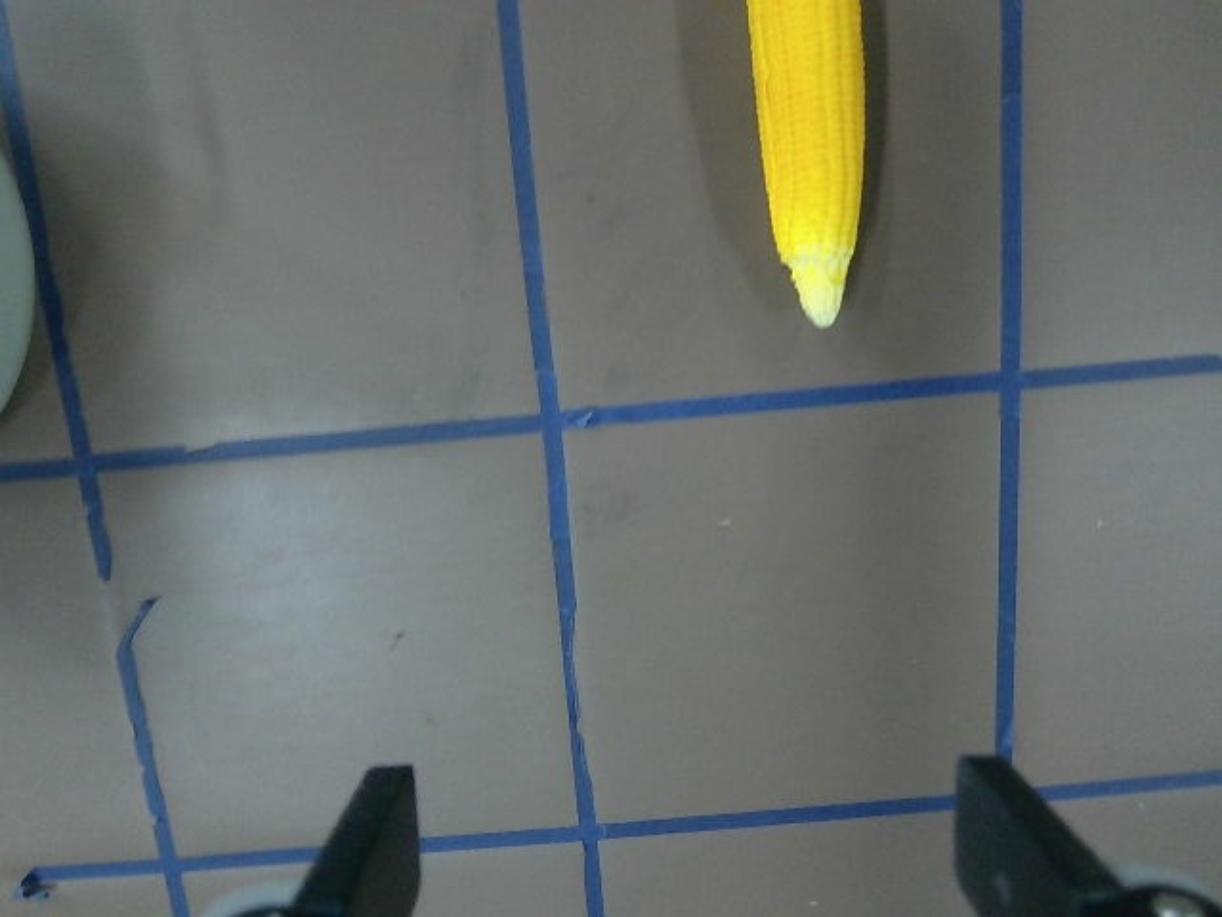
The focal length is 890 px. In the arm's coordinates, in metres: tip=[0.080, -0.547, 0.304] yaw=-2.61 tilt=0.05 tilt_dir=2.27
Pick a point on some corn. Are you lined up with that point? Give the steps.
Corn: at (808, 58)
Going straight down, the gripper lands at: (637, 482)
Gap right in the image ≈ 0.075 m
Gap up in the image ≈ 0.193 m
Image right, in the arm's axes = (cos(yaw), sin(yaw)) = (cos(-2.61), sin(-2.61)) = (-0.862, -0.507)
Image up, in the arm's axes = (-sin(yaw), cos(yaw)) = (0.507, -0.862)
Move = gap right × image right + gap up × image up = 0.075 × (-0.862, -0.507) + 0.193 × (0.507, -0.862) = (0.033, -0.204) m
Goal = tip + move = (0.080, -0.547) + (0.033, -0.204) = (0.113, -0.751) m
Distance to move = √(0.033² + (-0.204)²) = 0.207 m
Lined up (within 0.02 m)? 0.207 ≥ 0.02, so no
